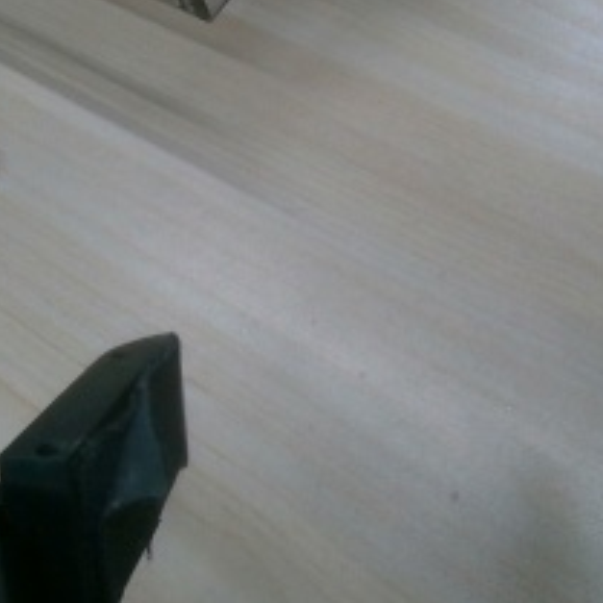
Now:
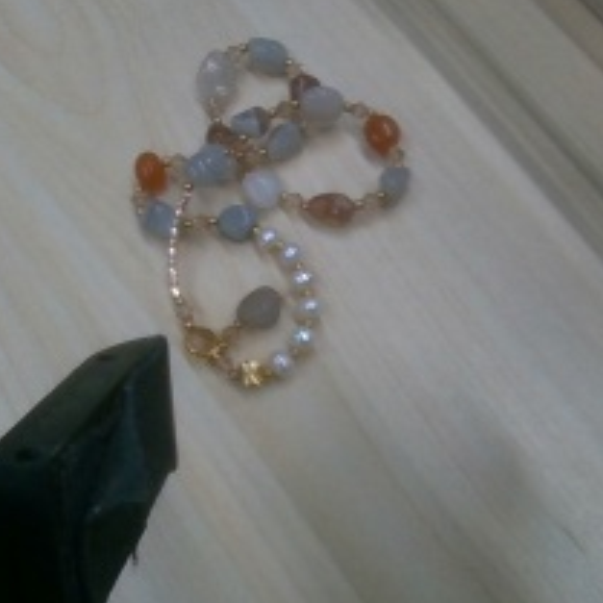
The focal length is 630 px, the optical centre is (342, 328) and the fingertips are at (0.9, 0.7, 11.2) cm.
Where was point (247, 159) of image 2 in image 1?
out of view
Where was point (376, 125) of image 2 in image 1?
out of view
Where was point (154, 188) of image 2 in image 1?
out of view
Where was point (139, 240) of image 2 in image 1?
out of view
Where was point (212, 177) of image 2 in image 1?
out of view
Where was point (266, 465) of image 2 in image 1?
out of view
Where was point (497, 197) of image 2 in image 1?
[75, 141]
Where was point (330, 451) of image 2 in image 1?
out of view
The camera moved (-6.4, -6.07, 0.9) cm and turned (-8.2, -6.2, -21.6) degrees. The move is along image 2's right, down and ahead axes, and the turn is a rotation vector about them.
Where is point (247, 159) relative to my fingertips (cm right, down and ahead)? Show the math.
In image 1: out of view, so can't triangulate
Depth by eye: about 15.3 cm
Right of the camera = (x - centre x) * depth / focal length = (247 - 342) * 15.3 / 630 = -2.3 cm
Down from the camera = (y - centre y) * depth / focal length = (159 - 328) * 15.3 / 630 = -4.1 cm
Offset = (right, down, depth) - fingertips = (-2.3, -4.1, 15.3) - (0.9, 0.7, 11.2) = (-3.2, -4.8, 4.1) cm
If I closed now, would that point be between the fingertips? no
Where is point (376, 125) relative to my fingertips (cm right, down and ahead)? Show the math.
In image 1: out of view, so can't triangulate
Depth by eye: about 15.3 cm
Right of the camera = (x - centre x) * depth / focal length = (376 - 342) * 15.3 / 630 = 0.8 cm
Down from the camera = (y - centre y) * depth / focal length = (125 - 328) * 15.3 / 630 = -4.9 cm
Offset = (right, down, depth) - fingertips = (0.8, -4.9, 15.3) - (0.9, 0.7, 11.2) = (-0.1, -5.6, 4.1) cm
If I closed now, would that point be between the fingertips? no
